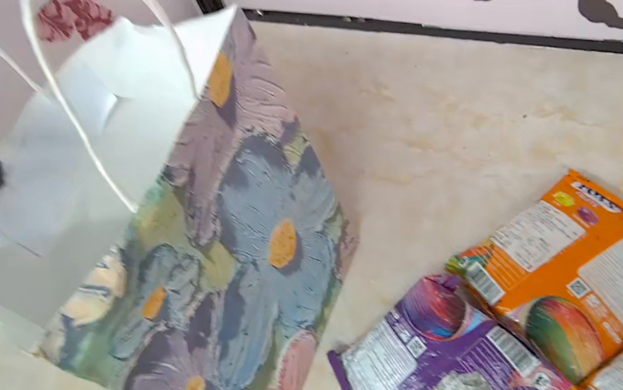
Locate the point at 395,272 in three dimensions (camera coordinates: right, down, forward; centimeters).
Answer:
(8.0, 7.0, 45.2)

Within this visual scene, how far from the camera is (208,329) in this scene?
11.43 inches

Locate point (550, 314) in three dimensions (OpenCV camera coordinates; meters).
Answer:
(0.185, 0.087, 0.367)

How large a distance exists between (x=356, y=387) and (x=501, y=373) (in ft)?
0.371

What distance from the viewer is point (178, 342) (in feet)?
0.876

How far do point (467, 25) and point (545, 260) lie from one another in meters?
0.356

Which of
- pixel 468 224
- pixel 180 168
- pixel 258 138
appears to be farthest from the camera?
pixel 468 224

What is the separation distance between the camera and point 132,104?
1.116 feet

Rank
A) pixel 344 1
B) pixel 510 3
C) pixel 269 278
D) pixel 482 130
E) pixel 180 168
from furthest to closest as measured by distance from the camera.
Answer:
pixel 344 1
pixel 510 3
pixel 482 130
pixel 269 278
pixel 180 168

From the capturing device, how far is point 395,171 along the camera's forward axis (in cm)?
51.6

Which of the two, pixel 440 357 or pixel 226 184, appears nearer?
pixel 226 184

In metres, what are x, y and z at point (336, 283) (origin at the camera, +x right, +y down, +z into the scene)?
(0.023, 0.080, 0.447)

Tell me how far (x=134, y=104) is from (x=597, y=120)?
440 mm

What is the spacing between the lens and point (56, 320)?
0.194 meters

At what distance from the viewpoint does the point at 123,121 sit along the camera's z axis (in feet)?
1.119

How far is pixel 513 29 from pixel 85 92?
0.514 meters

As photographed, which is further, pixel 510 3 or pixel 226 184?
pixel 510 3

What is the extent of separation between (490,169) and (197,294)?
0.335 meters

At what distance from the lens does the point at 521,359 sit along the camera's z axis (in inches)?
13.50

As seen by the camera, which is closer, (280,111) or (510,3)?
(280,111)

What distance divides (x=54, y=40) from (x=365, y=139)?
455mm

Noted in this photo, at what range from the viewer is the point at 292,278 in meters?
0.374

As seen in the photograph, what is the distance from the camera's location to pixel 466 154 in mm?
501
